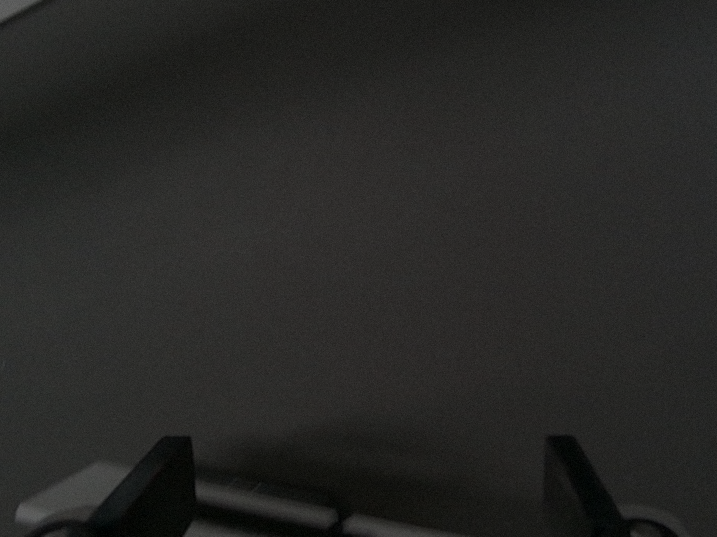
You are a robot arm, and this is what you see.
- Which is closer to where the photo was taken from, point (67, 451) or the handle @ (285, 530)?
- The handle @ (285, 530).
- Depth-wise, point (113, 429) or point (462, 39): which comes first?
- Point (462, 39).
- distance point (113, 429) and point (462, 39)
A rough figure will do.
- 51 cm.
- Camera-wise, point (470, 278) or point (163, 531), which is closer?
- Point (163, 531).
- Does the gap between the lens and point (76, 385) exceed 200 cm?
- No.
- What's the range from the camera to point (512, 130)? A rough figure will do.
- 49 cm.
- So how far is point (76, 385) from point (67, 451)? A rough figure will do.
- 7 cm.
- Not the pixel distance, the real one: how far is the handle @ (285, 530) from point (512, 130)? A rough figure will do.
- 35 cm.
